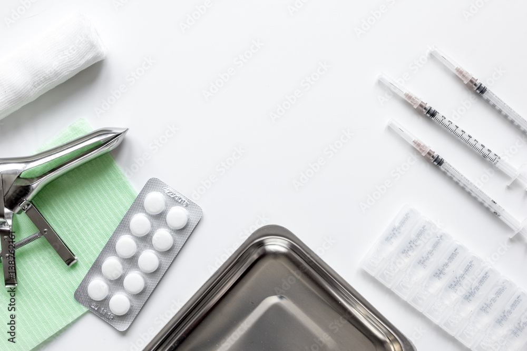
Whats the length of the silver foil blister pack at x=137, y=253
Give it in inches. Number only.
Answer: 3.8
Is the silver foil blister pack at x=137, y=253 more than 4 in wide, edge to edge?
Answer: No
